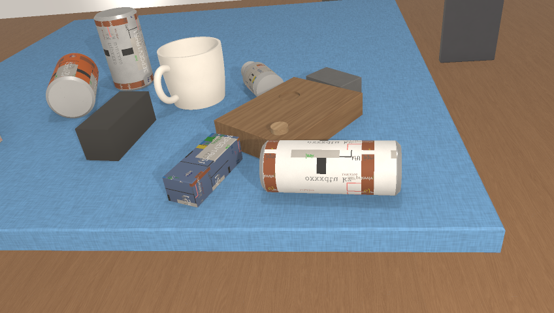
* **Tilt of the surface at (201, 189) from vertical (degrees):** 0
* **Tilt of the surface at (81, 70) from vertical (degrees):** 52
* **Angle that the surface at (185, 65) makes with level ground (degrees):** 89
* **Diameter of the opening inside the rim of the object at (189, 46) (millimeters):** 85
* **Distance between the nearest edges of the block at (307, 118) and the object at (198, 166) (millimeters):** 12
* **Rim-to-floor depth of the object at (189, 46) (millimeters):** 75
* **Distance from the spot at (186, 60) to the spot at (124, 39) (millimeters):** 153
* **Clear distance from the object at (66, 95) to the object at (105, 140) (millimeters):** 60
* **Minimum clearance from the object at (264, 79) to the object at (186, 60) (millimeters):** 26
